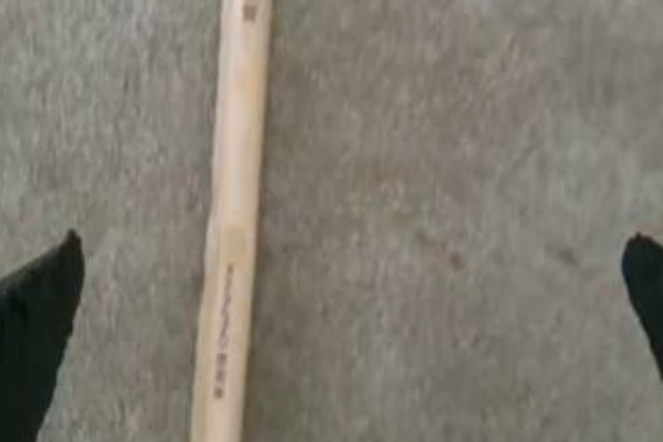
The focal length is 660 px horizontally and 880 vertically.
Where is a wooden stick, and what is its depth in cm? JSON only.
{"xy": [231, 320], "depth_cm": 23.4}
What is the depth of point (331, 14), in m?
0.264
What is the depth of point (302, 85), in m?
0.260
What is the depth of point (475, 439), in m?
0.242
